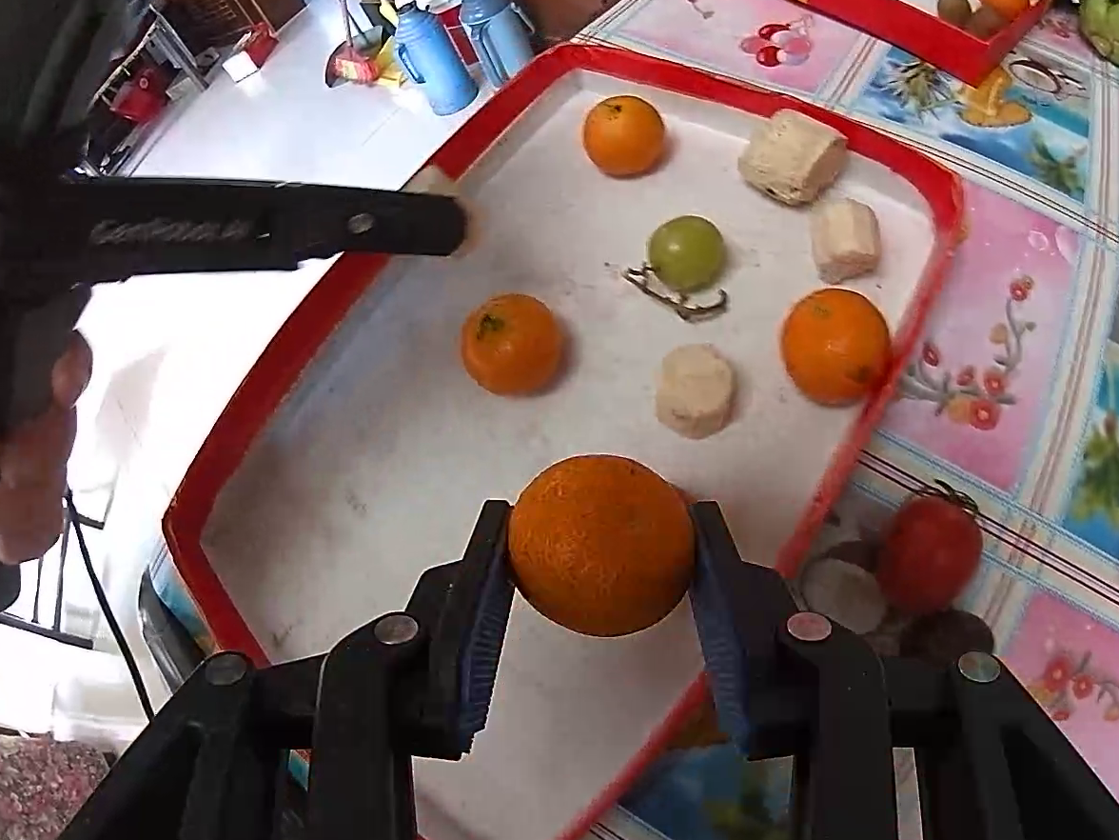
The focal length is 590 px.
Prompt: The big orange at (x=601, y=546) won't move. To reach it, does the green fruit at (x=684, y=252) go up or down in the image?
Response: down

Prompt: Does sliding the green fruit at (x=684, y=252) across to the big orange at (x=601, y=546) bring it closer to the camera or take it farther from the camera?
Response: closer

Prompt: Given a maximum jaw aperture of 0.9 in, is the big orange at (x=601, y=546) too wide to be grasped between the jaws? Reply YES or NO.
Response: YES.

